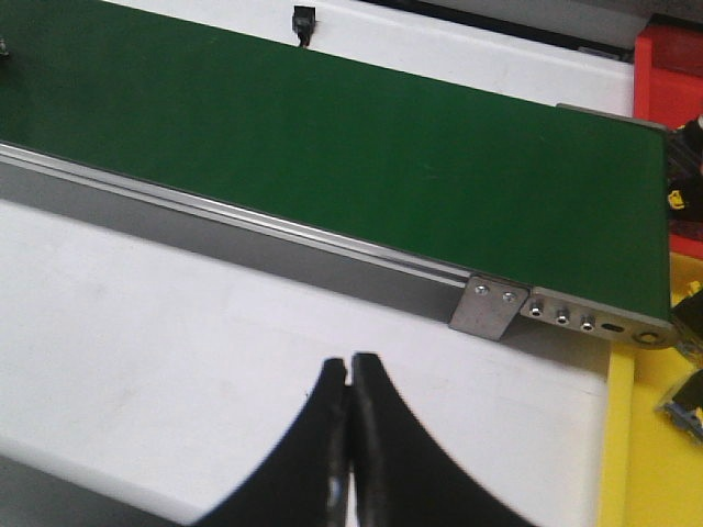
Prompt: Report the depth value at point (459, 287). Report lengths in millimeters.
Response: 313

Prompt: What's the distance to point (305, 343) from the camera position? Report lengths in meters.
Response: 0.351

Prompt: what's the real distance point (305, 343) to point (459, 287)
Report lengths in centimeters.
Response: 10.7

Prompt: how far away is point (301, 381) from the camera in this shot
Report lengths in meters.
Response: 0.337

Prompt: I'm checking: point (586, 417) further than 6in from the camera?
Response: yes

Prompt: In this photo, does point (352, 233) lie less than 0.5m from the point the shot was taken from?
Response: yes

